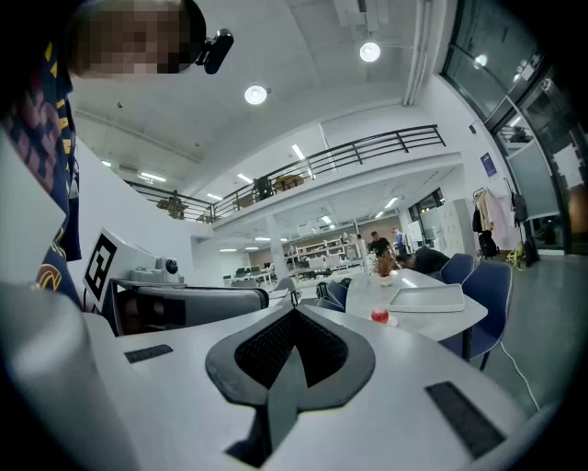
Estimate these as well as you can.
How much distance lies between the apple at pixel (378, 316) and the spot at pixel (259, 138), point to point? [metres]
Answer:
5.21
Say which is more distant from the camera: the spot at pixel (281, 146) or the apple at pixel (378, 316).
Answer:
spot at pixel (281, 146)
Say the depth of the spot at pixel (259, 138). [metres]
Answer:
3.93
